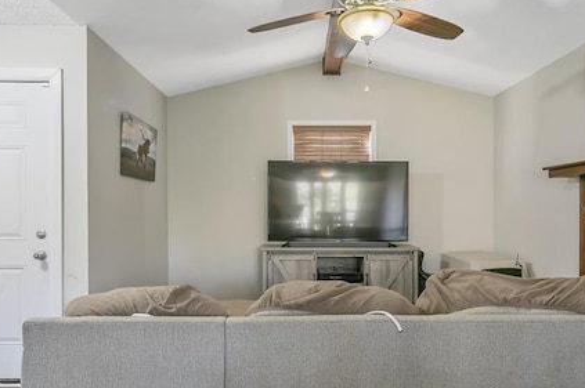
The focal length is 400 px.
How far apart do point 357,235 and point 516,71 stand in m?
2.27

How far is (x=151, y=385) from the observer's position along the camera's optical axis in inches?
58.6

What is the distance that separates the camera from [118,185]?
331cm

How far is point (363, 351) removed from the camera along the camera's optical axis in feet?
4.79

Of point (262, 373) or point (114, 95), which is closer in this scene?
point (262, 373)

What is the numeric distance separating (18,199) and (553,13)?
394cm

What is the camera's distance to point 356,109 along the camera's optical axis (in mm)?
4751

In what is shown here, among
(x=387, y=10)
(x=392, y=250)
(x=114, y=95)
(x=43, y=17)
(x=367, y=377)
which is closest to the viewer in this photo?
(x=367, y=377)

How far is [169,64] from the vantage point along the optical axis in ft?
12.6

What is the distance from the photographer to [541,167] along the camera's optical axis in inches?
146

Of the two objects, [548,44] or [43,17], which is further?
[548,44]

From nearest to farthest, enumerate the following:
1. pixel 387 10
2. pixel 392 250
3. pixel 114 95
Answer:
pixel 387 10 < pixel 114 95 < pixel 392 250

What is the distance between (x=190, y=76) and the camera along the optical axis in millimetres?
4287

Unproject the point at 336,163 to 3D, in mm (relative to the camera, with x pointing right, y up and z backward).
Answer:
(494, 325, -4450)

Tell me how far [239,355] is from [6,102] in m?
2.53

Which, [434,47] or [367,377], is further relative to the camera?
[434,47]

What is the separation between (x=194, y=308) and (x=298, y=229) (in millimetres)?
2864

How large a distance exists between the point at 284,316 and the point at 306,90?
365 cm

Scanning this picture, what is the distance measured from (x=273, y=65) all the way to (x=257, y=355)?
3.64 meters

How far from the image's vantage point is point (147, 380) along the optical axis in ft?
4.88

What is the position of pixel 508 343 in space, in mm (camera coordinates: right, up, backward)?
(806, -558, -1434)

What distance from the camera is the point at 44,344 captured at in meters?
1.51

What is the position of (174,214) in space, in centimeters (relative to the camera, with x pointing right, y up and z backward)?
(-136, -25, -474)
